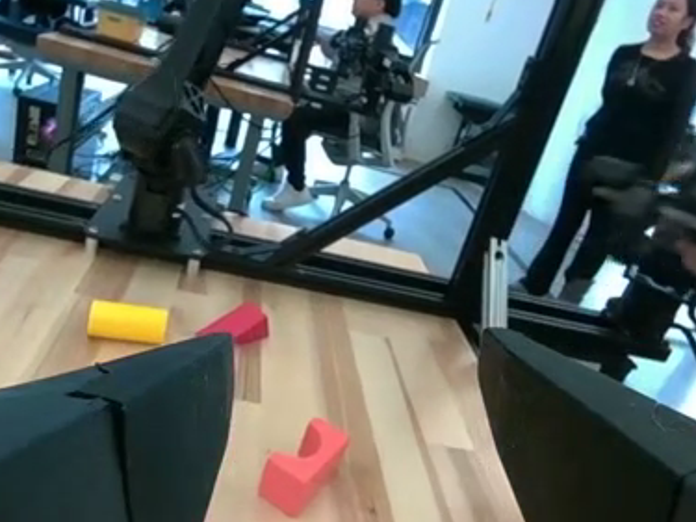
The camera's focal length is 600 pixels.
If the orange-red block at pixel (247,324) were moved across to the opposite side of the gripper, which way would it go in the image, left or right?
right
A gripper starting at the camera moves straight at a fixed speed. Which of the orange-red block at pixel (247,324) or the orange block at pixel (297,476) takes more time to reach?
the orange-red block
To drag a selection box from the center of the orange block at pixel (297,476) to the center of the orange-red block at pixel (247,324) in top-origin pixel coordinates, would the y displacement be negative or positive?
negative
